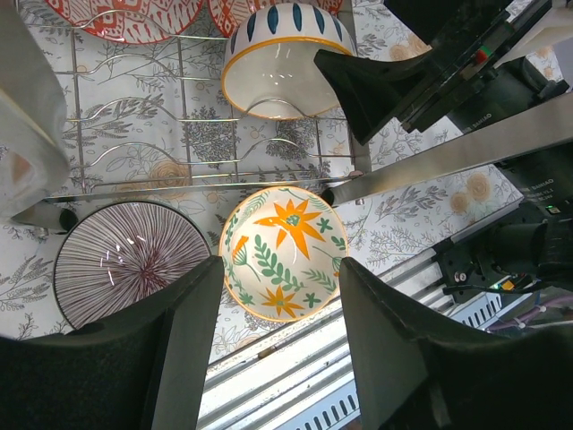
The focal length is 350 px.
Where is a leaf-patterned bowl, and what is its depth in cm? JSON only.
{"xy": [283, 248], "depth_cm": 36.0}
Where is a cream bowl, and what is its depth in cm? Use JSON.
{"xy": [271, 80], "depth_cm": 30.7}
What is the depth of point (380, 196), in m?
0.413
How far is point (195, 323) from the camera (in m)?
0.106
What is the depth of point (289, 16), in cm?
23.3
